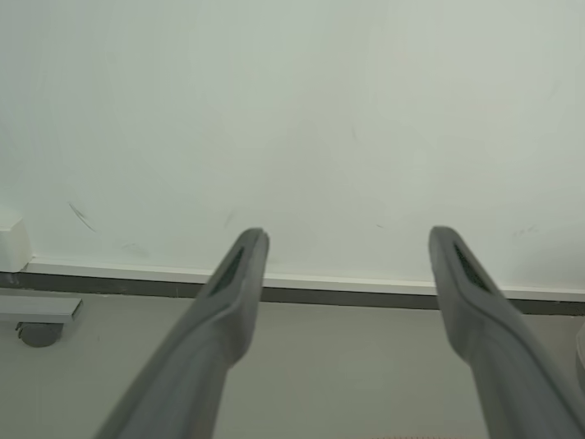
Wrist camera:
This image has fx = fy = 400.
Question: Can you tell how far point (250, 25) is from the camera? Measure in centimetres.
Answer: 59 centimetres

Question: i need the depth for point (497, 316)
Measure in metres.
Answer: 0.07 metres

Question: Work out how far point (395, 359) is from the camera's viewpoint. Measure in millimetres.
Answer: 731 millimetres

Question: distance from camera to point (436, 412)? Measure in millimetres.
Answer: 642 millimetres

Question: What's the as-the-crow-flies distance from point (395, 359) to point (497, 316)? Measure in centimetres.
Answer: 72 centimetres

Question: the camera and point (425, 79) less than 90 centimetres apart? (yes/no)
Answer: Yes

